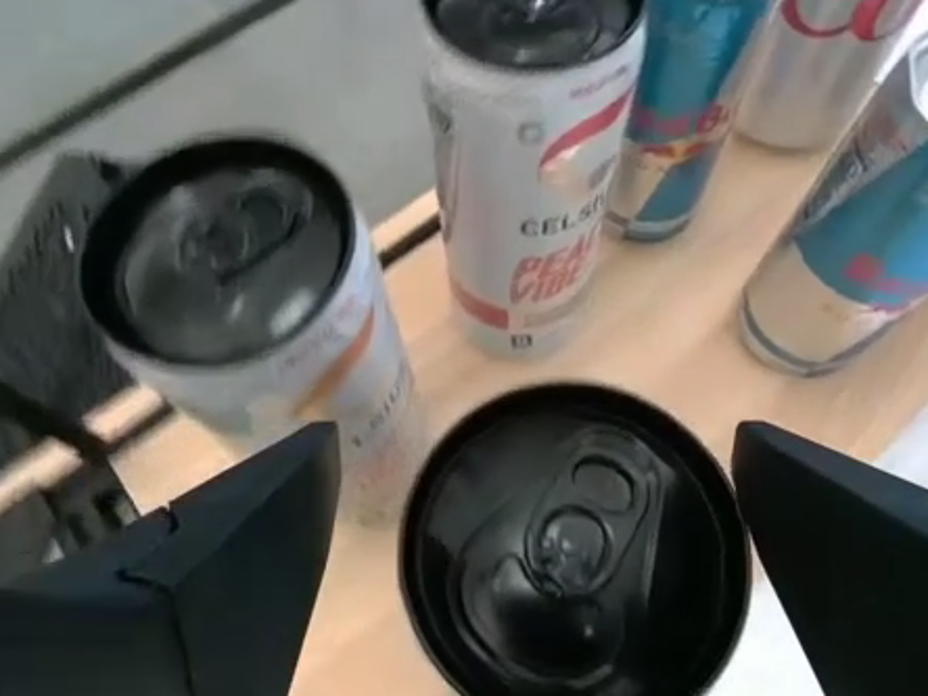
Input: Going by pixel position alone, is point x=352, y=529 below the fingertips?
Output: yes
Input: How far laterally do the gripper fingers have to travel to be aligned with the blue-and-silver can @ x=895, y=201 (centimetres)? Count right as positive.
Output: 10.4
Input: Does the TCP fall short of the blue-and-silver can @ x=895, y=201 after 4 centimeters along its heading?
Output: yes
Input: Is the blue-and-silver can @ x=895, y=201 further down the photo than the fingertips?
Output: no
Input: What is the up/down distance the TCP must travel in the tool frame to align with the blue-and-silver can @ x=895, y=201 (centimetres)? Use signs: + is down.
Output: -2.7
